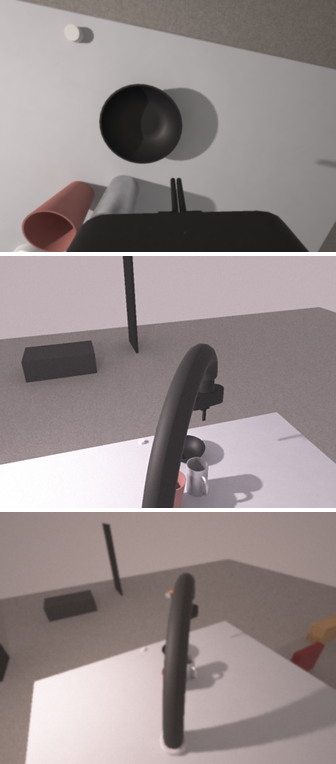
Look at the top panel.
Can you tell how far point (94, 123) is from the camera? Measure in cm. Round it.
about 31 cm
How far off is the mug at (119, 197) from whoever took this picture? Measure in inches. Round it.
about 11 in
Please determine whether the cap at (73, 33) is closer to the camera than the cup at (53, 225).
yes
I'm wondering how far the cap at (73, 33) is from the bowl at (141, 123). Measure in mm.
about 185 mm
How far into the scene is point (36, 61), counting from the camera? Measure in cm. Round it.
about 28 cm
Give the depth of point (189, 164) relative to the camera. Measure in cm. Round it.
about 34 cm
